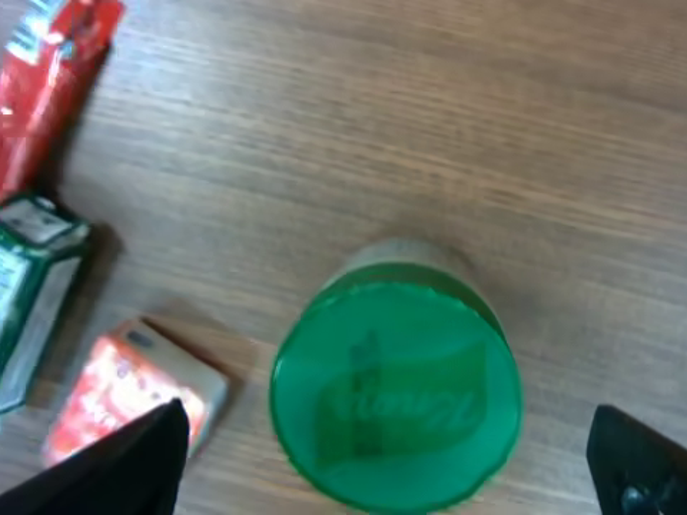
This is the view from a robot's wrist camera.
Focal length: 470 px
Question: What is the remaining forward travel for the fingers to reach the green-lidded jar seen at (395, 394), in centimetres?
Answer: 1.6cm

